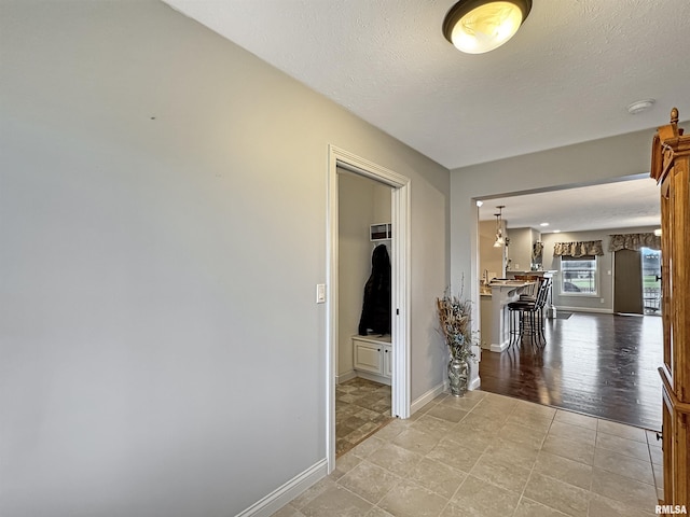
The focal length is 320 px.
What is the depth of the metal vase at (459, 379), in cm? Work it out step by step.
Edges: (459, 359), (457, 396)
Actual span ≈ 38.3 cm
Span in the image = √((459 − 457)² + (396 − 359)²) = 37 px
Distance = focal length × actual span / span in the image = 320 × 38.3 / 37 = 331.2 cm
